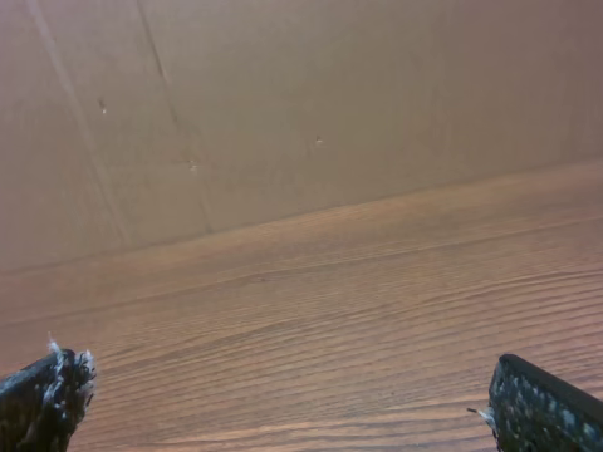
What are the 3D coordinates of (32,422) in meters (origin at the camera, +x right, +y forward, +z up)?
(-0.049, 0.072, -0.036)

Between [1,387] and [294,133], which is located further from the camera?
[294,133]

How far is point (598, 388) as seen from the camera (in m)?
0.277

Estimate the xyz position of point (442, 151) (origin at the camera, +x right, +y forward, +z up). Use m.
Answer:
(0.209, 0.606, 0.111)

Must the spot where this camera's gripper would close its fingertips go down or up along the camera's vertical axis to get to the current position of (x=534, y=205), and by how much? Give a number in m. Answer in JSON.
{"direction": "up", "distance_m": 0.061}

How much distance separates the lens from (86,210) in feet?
2.105

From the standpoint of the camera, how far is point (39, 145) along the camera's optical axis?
59.7 cm

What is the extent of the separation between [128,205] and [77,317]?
0.198 metres

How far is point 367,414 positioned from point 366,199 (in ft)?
1.274

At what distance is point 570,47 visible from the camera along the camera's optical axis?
545 mm

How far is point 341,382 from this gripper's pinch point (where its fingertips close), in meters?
0.253

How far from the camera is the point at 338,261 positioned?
1.624ft

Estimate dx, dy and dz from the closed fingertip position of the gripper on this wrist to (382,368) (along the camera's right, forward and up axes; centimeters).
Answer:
(6.8, 23.7, -8.1)

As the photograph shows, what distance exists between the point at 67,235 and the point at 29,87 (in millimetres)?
233

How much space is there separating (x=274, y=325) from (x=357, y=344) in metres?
0.091

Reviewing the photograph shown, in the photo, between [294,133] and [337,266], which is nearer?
[337,266]

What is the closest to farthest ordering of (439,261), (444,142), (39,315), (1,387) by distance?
(1,387), (439,261), (39,315), (444,142)

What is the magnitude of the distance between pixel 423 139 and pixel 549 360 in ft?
1.219

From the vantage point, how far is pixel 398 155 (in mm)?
608

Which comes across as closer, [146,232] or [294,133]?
[294,133]

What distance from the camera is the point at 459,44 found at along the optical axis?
1.782 ft

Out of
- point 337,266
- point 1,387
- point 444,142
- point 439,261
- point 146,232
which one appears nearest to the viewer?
point 1,387

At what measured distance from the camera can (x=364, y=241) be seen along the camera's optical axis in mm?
526

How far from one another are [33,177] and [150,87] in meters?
0.241

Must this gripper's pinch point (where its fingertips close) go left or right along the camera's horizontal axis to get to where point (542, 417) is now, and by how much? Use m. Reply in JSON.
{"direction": "right", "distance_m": 0.048}

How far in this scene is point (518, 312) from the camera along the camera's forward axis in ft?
1.171

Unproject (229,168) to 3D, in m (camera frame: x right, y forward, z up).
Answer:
(-0.109, 0.616, 0.087)
